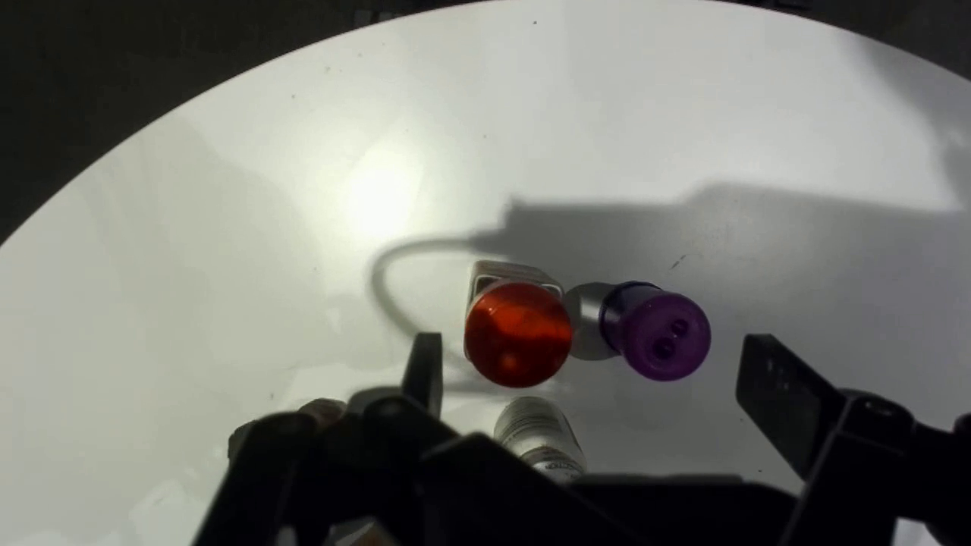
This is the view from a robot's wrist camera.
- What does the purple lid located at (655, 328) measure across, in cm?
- 4.2 cm
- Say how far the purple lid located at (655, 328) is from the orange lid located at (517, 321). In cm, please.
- 9.1 cm
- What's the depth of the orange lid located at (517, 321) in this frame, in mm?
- 218 mm
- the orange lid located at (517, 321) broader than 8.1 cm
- no
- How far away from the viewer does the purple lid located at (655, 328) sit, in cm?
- 27.4 cm
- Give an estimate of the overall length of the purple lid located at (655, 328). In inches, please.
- 2.4 in
